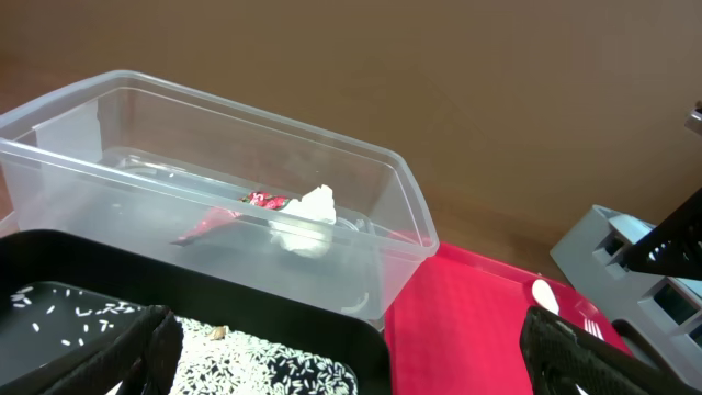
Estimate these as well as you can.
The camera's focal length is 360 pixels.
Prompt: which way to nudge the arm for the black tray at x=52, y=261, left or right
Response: Left

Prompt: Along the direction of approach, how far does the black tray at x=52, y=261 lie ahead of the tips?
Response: Roughly 5.2 in

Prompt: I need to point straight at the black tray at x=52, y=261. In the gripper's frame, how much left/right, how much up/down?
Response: 8.3 in left, then 3.0 in down

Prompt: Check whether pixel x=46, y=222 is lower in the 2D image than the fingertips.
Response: No

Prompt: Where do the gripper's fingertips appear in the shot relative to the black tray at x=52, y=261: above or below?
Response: Below

